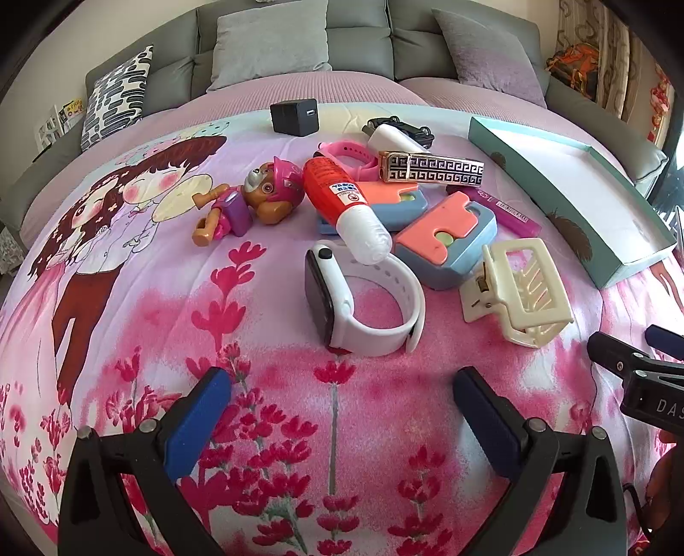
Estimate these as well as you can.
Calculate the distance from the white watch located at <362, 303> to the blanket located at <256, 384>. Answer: 6.3 cm.
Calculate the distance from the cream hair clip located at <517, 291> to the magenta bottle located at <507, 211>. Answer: 9.0 cm.
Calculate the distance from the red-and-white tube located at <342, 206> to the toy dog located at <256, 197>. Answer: 6.7 cm.
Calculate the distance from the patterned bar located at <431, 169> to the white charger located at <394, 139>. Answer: 3.9 cm.
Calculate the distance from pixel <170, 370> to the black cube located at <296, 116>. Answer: 26.3 cm.
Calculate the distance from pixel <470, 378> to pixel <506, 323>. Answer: 3.2 cm.
